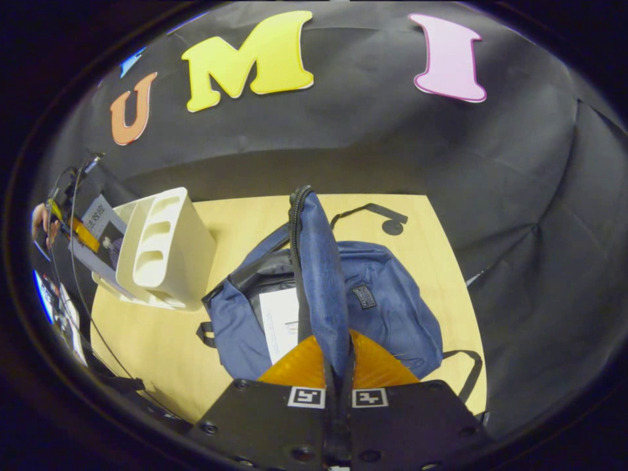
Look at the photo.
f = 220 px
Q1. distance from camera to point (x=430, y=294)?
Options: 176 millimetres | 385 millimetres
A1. 385 millimetres

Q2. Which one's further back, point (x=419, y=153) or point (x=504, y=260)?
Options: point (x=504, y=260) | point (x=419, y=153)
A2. point (x=504, y=260)

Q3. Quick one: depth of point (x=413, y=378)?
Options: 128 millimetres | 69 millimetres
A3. 69 millimetres

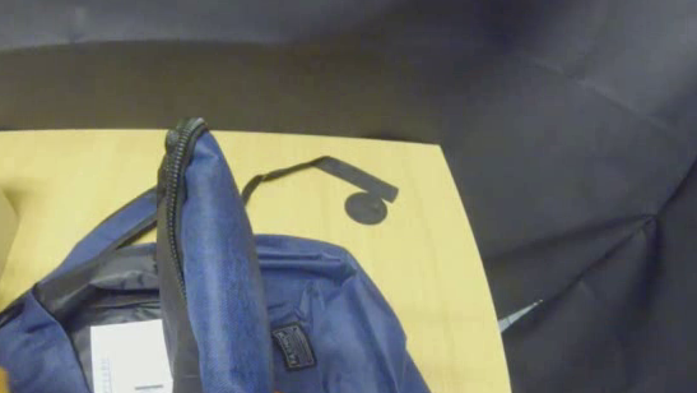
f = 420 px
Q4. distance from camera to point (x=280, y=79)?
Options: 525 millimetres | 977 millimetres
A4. 525 millimetres

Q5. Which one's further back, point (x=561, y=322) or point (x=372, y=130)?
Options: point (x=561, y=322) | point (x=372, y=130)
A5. point (x=561, y=322)

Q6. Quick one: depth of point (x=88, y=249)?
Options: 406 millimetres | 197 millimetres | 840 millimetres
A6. 406 millimetres

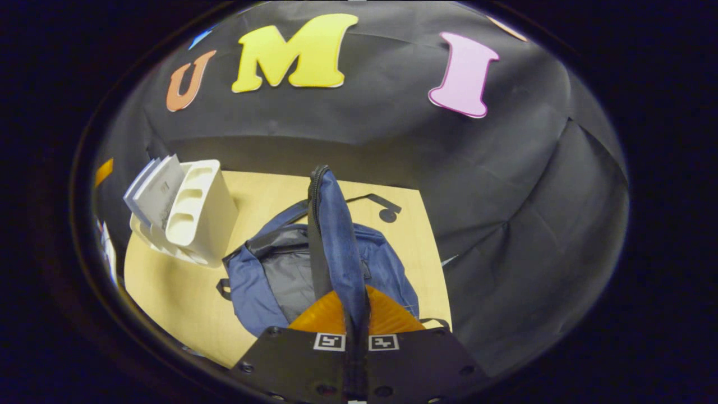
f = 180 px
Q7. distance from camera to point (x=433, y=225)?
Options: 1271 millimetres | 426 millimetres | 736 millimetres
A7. 736 millimetres

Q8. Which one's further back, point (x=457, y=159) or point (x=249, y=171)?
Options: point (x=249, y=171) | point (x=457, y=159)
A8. point (x=249, y=171)

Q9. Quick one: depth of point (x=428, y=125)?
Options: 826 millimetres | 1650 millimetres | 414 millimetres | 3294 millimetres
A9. 414 millimetres

